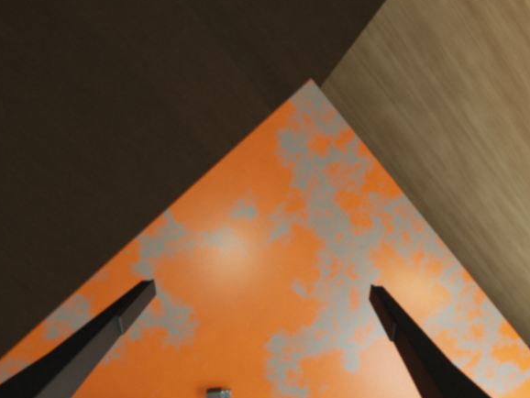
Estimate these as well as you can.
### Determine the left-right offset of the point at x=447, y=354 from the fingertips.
0.255 m right

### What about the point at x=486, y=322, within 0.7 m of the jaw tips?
yep

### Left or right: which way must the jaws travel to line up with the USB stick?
left

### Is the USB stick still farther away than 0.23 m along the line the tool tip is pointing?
nope

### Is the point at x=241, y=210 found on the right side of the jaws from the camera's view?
nope

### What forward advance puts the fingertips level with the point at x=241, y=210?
about 0.181 m

